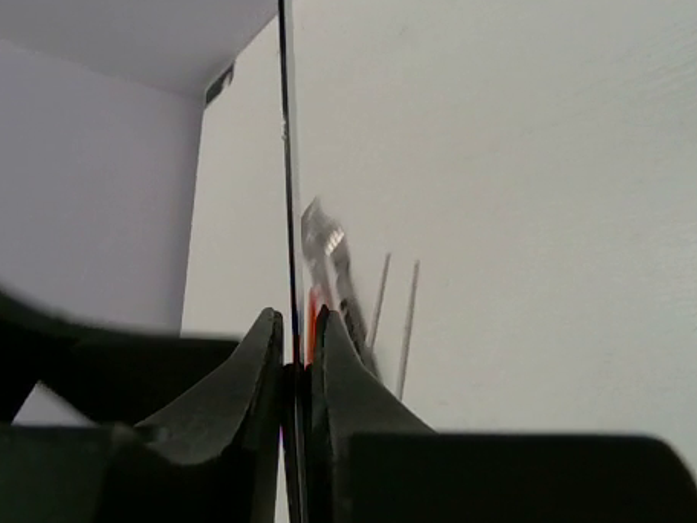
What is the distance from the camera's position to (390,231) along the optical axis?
0.497 m

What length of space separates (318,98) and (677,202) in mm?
414

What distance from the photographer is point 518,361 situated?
1.207ft

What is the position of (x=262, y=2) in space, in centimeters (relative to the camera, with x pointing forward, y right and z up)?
(75.0, -11.0, 32.8)

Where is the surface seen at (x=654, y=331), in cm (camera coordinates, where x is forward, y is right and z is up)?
(30.2, 15.3, -3.5)

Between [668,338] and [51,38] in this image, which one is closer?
[668,338]

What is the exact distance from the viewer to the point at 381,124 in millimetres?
533

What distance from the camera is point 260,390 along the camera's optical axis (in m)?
0.094

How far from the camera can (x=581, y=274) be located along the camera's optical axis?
0.342 m

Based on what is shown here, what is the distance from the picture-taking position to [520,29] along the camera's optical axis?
1.358ft

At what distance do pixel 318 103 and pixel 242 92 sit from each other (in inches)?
9.51

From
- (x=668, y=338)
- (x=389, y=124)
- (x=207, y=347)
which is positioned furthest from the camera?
(x=389, y=124)

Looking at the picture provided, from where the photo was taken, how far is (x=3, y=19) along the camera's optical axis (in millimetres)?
801

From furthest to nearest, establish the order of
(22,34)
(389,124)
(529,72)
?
(22,34)
(389,124)
(529,72)

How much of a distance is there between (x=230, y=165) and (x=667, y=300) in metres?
0.639

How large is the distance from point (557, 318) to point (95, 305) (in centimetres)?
71.0

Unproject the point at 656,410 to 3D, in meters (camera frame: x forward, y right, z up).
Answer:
(0.295, 0.150, -0.073)

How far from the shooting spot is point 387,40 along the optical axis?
546 millimetres

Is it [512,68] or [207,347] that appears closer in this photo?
[207,347]

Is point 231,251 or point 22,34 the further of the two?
point 22,34

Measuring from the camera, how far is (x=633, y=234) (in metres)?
0.320

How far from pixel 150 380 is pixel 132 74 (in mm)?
808

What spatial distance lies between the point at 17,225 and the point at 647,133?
799 millimetres
